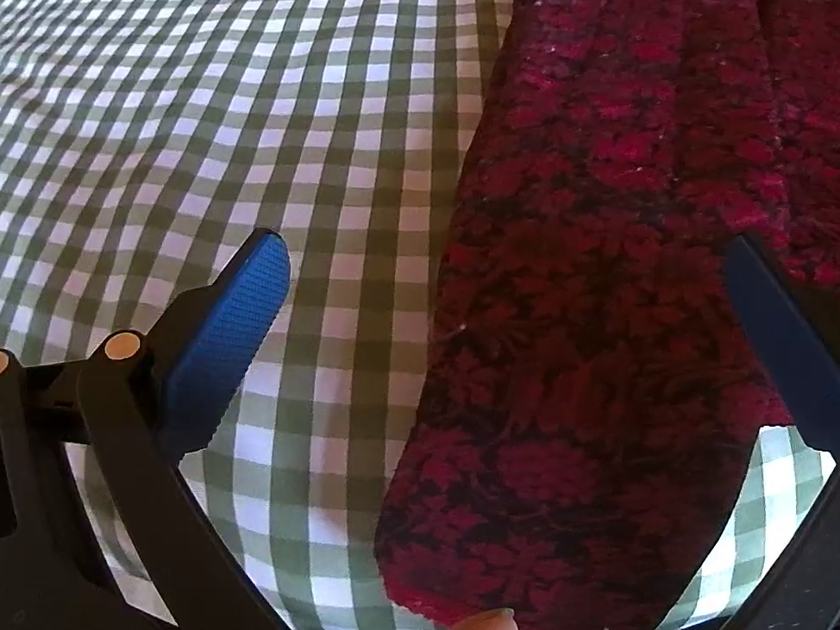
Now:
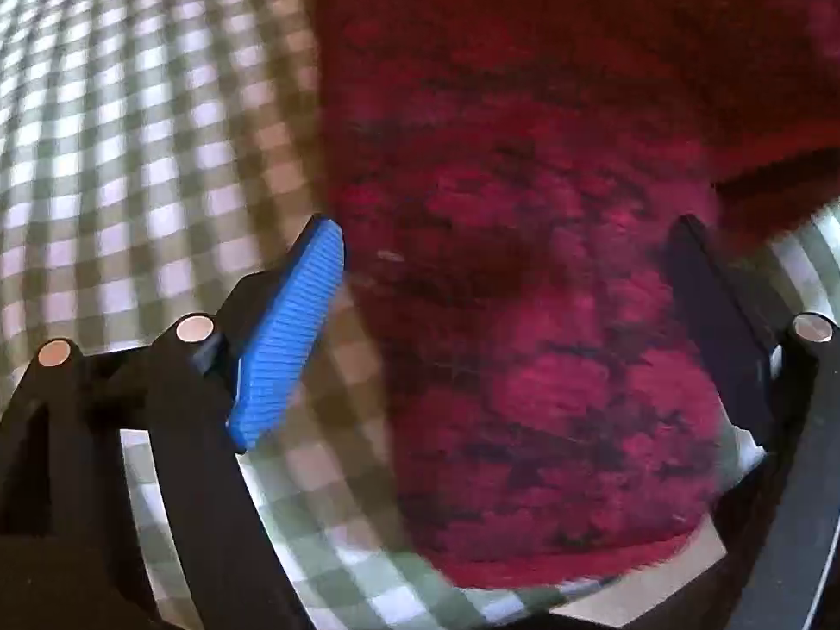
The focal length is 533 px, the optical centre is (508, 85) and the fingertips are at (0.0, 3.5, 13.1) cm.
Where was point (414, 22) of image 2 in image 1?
[565, 120]
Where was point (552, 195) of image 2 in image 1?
[626, 309]
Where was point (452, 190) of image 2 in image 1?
[539, 276]
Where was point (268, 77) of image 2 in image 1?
[430, 127]
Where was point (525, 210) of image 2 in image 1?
[596, 314]
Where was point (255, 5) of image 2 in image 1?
[440, 59]
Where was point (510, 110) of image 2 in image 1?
[618, 224]
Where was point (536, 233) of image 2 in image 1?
[598, 338]
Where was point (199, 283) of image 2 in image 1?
[306, 277]
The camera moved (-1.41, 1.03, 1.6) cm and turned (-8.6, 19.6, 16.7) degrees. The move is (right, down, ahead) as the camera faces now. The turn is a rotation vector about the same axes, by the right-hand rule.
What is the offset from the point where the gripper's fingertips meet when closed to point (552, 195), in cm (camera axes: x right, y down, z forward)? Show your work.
In image 1: (626, 309)
Lens distortion: too large to triangulate
Depth ≈ 14.4 cm
Right of the camera = (x − centre x) × depth / focal length = (552 − 508) × 14.4 / 533 = 1.2 cm
Down from the camera = (y − centre y) × depth / focal length = (195 − 85) × 14.4 / 533 = 3.0 cm
Offset = (right, down, depth) − fingertips = (1.2, 3.0, 14.4) − (0.0, 3.5, 13.1) = (1.2, -0.5, 1.3) cm
Would the fingertips close on that exact spot? maybe
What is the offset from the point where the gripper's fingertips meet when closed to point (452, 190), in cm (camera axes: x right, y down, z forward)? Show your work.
In image 1: (539, 276)
Lens distortion: too large to triangulate
Depth ≈ 14.3 cm
Right of the camera = (x − centre x) × depth / focal length = (452 − 508) × 14.3 / 533 = -1.5 cm
Down from the camera = (y − centre y) × depth / focal length = (190 − 85) × 14.3 / 533 = 2.8 cm
Offset = (right, down, depth) − fingertips = (-1.5, 2.8, 14.3) − (0.0, 3.5, 13.1) = (-1.5, -0.7, 1.2) cm
Would the fingertips close on that exact spot? maybe
